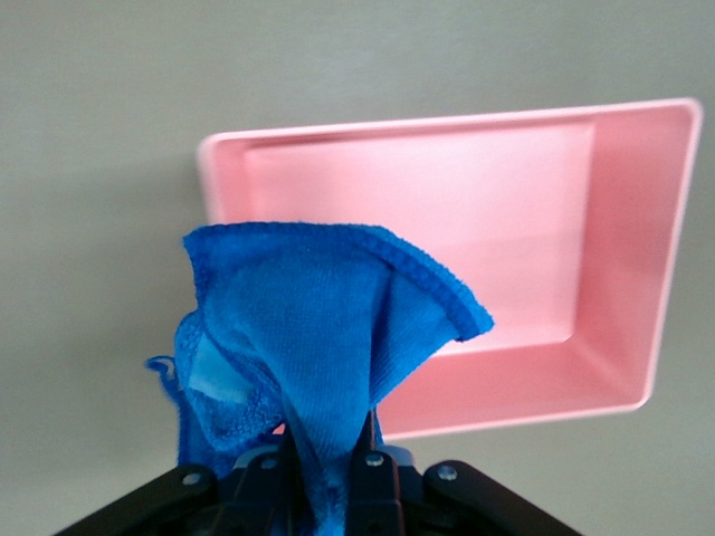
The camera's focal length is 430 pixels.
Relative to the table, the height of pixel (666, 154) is 81 mm.
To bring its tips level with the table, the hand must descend 238 mm.
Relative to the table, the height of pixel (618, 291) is 53 mm.
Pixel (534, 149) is 0 mm above the table.
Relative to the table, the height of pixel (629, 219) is 56 mm.
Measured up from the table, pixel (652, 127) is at 66 mm.
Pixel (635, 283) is 70 mm above the table.
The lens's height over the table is 373 mm.
